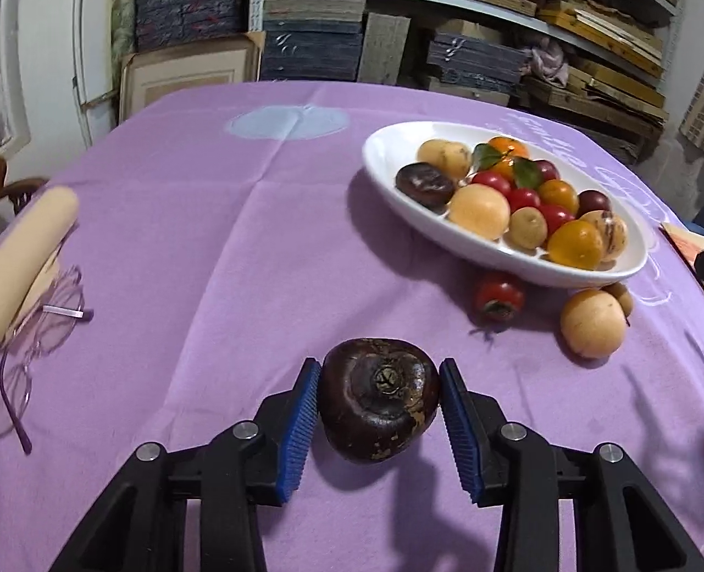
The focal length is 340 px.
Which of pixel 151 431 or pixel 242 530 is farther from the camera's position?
pixel 151 431

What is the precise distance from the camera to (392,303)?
7.53 inches

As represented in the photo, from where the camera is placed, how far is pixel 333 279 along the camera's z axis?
20.2 cm

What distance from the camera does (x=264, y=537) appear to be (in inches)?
3.99

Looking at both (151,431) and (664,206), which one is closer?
(151,431)

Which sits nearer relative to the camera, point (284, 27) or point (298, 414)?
point (298, 414)

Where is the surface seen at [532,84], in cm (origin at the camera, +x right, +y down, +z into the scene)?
(77.5, -89.6, 113.7)

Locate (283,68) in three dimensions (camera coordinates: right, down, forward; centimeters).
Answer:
(-29.6, -87.7, 114.8)

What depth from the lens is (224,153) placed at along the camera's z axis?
32.7cm

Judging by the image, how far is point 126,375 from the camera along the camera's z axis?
0.144 meters

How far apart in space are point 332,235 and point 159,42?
62.58 inches

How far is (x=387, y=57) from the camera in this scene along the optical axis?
3.710 ft

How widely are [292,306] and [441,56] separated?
133.7cm

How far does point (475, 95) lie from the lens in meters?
1.169

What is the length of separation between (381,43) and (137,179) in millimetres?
1216

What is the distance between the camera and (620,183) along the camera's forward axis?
40.7 cm

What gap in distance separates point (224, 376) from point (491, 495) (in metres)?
0.131

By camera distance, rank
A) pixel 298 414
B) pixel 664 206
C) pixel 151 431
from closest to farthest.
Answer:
pixel 298 414
pixel 151 431
pixel 664 206

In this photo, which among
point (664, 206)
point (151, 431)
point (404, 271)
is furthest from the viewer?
point (664, 206)

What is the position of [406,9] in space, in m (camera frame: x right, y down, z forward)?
(0.196, -1.154, 1.046)

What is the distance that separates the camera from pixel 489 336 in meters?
0.178

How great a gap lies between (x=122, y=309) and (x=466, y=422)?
19.8cm

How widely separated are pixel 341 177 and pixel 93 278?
0.225 m
